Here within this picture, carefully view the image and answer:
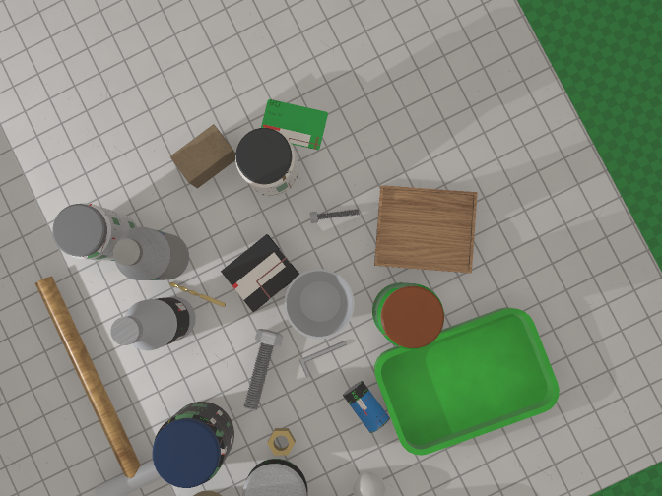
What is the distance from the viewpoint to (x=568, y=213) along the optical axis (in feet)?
3.171

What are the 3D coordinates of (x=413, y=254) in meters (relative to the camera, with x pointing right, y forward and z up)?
(0.111, 0.962, -0.009)

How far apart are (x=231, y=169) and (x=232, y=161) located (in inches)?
0.43

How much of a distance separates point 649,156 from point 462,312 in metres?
0.944

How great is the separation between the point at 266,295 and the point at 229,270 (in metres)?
0.061

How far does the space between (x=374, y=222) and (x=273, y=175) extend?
0.603 ft

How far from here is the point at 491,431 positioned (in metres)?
0.927

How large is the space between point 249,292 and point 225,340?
8.0cm

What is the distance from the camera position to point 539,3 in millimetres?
1682

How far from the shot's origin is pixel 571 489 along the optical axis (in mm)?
951

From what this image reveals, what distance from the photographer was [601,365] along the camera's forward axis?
95.8 cm

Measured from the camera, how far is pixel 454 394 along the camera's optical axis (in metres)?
0.954

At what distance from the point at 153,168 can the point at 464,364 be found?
502 millimetres

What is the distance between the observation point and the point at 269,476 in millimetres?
918

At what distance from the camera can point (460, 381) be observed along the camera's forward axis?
95.5 cm

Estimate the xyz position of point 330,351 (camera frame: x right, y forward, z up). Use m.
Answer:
(-0.001, 0.956, -0.141)

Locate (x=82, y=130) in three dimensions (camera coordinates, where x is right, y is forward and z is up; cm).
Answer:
(-34.9, 97.4, 16.5)

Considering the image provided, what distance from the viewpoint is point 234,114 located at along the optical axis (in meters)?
0.974
